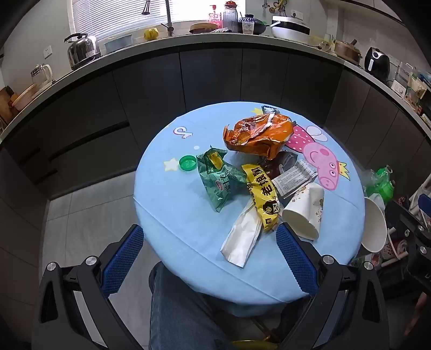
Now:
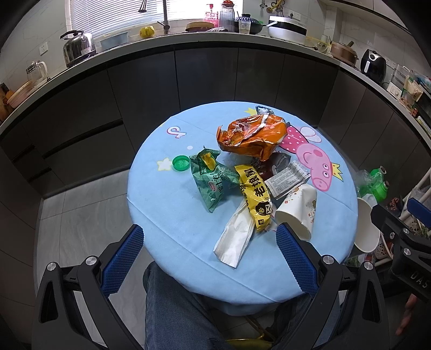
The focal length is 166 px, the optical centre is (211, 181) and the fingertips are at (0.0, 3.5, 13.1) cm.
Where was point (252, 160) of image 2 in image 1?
[259, 159]
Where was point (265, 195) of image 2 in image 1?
[272, 194]
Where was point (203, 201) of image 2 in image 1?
[210, 201]
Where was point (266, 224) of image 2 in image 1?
[273, 223]
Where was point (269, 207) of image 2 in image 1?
[276, 206]
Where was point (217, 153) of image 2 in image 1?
[224, 153]
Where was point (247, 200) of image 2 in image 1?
[254, 199]
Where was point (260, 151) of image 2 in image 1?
[267, 150]
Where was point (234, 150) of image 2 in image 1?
[241, 149]
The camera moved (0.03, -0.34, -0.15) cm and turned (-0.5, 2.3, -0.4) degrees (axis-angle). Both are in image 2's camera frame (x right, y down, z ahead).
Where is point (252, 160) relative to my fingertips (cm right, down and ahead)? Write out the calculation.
In image 1: (259, 159)
Lens distortion: small
With the camera's turn undone = (259, 159) rotated by (0.5, -2.3, 0.4) degrees = (252, 158)
Disparity in y = 158 - 160 = -2 px, too small to triangulate
Depth ≈ 33.0 cm
Right of the camera ≈ 8.4 cm
Down from the camera ≈ -4.2 cm
Offset = (right, down, depth) - fingertips = (8.4, -4.2, 33.0) - (0.0, 3.5, 13.1) = (8.4, -7.7, 19.9) cm
If I closed now, would that point be between the fingertips? no
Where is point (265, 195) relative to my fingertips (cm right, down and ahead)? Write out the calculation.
In image 1: (272, 194)
Lens distortion: small
With the camera's turn undone = (272, 194) rotated by (0.5, -2.3, 0.4) degrees = (264, 193)
Disparity in y = 193 - 195 = -2 px, too small to triangulate
Depth ≈ 25.6 cm
Right of the camera ≈ 8.7 cm
Down from the camera ≈ 2.3 cm
Offset = (right, down, depth) - fingertips = (8.7, 2.3, 25.6) - (0.0, 3.5, 13.1) = (8.7, -1.2, 12.5) cm
If I closed now, would that point be between the fingertips? no
